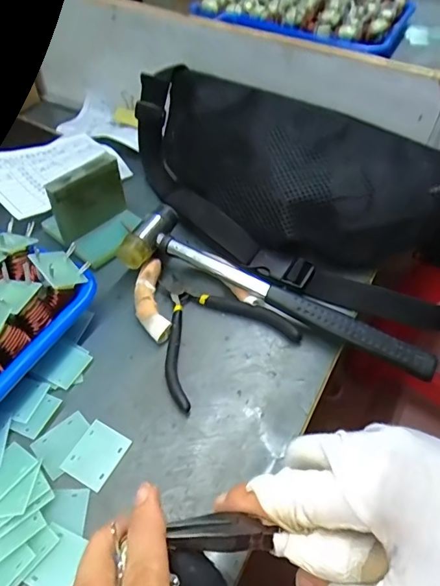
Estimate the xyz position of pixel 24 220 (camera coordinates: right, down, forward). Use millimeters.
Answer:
(-175, -65, 396)

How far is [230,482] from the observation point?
0.264m

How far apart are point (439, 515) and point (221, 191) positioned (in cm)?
29.6

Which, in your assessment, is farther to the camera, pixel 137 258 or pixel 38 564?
pixel 137 258

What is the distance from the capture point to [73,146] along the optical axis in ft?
1.583

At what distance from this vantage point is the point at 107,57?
1.642 ft

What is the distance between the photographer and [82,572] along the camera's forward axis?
171 millimetres

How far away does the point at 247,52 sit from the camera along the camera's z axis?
16.36 inches

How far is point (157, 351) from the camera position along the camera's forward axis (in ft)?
1.065

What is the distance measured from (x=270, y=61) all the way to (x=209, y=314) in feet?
0.807

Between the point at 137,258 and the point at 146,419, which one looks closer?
the point at 146,419

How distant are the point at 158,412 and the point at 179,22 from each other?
1.238ft

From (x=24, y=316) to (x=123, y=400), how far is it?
8.8 cm

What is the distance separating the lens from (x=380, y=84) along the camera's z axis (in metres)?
0.373

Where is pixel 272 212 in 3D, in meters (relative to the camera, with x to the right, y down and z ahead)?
(0.044, -0.066, 0.364)

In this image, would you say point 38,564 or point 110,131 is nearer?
point 38,564

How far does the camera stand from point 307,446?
20.7cm

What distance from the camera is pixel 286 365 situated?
317mm

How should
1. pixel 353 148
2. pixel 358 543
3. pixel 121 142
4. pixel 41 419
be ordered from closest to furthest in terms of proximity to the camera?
pixel 358 543 < pixel 41 419 < pixel 353 148 < pixel 121 142

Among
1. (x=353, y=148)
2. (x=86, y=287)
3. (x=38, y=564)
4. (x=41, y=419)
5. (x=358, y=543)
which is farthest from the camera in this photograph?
(x=353, y=148)

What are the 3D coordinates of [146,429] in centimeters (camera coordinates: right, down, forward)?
(-4.7, 8.8, 28.4)

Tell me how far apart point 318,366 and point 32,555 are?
0.209 metres

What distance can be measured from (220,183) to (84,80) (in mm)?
279
